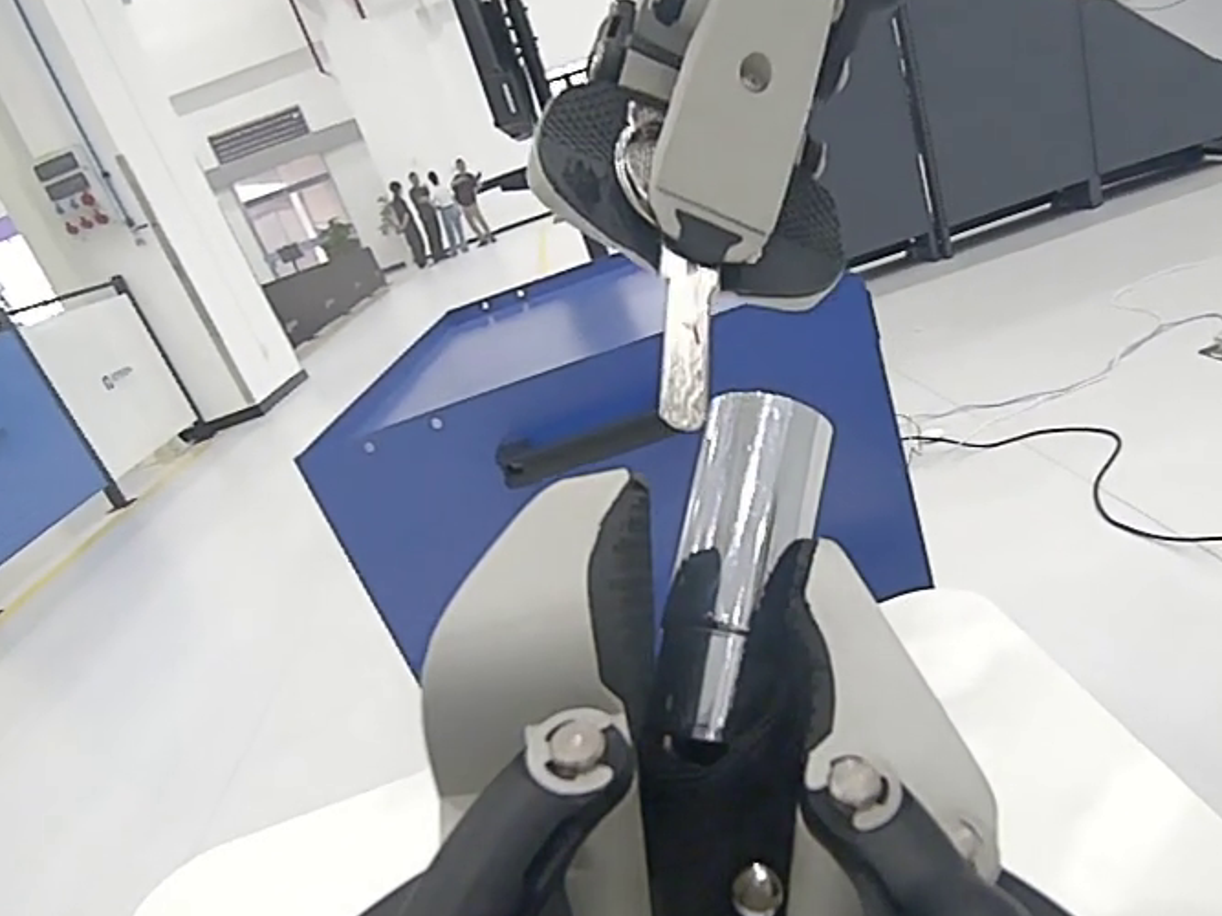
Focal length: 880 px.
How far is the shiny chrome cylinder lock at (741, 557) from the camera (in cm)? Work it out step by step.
Real size ≈ 5.0 cm
Edges: (703, 739), (777, 393)
Size in the image = √((777 - 703)² + (739 - 393)²) = 354 px
Distance = focal length × real size / size in the image = 880 × 5.0 / 354 = 12.4 cm
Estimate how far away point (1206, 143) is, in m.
4.090
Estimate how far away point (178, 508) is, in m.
4.359
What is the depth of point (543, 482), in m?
0.620
